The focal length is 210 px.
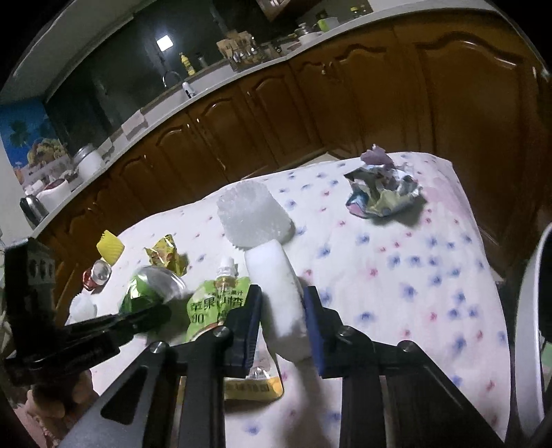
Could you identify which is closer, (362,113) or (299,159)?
(362,113)

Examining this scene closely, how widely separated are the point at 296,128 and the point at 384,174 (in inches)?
51.57

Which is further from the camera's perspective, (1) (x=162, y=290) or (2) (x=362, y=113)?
(2) (x=362, y=113)

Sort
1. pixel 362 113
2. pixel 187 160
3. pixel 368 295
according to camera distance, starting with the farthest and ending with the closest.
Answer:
pixel 187 160
pixel 362 113
pixel 368 295

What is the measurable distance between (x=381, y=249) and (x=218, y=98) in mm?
1319

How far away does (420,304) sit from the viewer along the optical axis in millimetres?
120

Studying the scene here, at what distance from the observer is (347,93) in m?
0.760

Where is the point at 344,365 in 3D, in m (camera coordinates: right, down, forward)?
(0.022, 0.045, 0.062)

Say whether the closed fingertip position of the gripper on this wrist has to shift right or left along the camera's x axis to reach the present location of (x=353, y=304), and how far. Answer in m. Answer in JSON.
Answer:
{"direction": "right", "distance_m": 0.053}

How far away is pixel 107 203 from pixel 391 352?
1.496 metres

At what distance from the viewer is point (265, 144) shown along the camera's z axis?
4.291 ft

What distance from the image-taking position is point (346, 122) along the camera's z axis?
0.934 meters

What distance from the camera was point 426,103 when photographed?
0.419 meters

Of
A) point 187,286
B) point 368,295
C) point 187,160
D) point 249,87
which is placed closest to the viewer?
point 368,295

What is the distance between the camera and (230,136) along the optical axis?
1.216 m

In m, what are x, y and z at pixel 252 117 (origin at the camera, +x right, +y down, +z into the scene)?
(-0.177, -0.755, 1.183)

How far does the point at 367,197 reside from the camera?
0.602ft

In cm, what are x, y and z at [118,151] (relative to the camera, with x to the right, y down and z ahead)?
(-148.8, -78.6, 141.3)

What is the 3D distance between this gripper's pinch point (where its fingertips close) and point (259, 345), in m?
0.050

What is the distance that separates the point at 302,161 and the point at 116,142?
66.45 inches

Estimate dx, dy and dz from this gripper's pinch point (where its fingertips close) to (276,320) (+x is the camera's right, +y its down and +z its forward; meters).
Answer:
(-0.003, 0.009, -0.019)

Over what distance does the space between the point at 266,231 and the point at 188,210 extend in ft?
0.877

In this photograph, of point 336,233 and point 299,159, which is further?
point 299,159

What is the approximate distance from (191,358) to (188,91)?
1806 millimetres

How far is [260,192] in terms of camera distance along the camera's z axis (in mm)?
219

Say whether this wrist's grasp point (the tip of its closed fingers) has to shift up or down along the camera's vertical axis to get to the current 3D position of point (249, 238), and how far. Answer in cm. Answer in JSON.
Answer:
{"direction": "up", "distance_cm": 3.5}

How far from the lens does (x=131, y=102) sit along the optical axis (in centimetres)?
128.9
